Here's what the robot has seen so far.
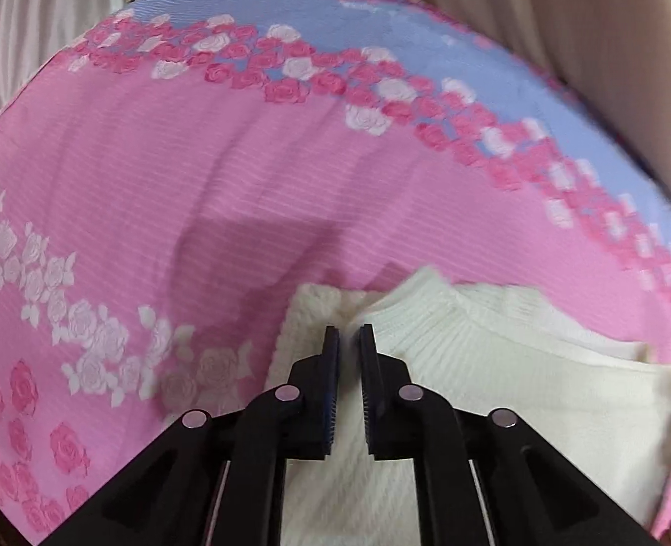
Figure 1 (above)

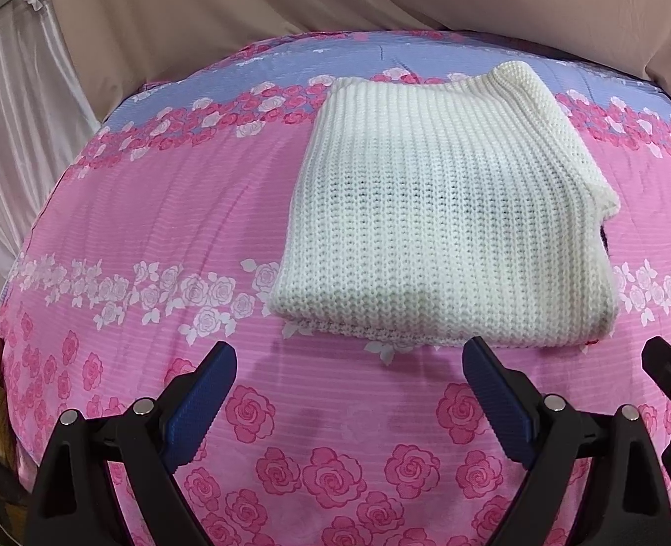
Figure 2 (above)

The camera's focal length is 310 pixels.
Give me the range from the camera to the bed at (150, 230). about 27.5 centimeters
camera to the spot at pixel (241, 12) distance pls about 42.9 centimeters
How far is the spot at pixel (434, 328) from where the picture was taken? about 16.1 centimeters
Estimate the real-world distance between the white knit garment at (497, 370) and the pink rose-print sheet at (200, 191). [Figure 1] about 22.4 centimeters
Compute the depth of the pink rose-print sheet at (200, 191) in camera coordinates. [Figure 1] about 18.4 centimeters
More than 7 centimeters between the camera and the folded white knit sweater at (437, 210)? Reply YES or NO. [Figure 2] YES
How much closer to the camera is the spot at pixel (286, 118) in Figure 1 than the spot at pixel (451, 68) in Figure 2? 12.3 centimeters
